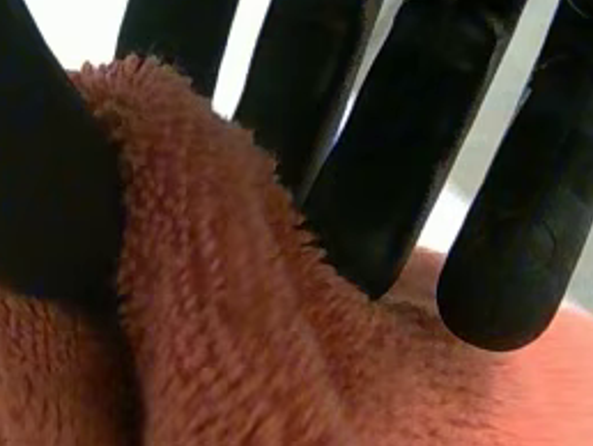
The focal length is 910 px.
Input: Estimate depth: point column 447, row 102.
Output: ~0.139 meters
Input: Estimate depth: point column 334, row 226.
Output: ~0.136 meters
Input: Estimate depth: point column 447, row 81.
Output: ~0.139 meters
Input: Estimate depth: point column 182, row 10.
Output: ~0.155 meters
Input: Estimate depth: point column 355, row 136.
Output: ~0.138 meters
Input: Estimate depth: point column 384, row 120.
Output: ~0.138 meters
